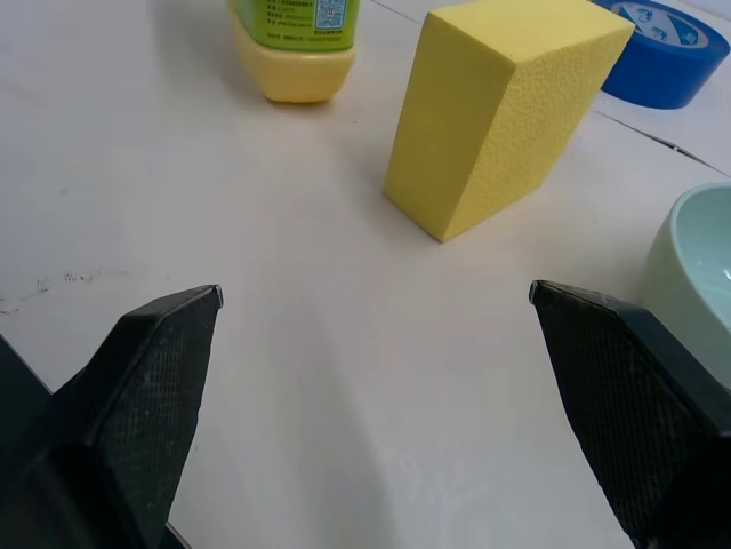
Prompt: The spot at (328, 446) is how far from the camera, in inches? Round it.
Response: 6 inches

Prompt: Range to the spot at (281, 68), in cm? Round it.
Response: 26 centimeters

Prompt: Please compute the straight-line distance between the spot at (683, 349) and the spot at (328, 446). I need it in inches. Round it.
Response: 5 inches

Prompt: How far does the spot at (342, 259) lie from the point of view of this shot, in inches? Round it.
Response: 9 inches

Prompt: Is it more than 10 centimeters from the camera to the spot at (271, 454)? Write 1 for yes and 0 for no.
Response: 1

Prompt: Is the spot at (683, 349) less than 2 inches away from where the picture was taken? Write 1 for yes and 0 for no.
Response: 0

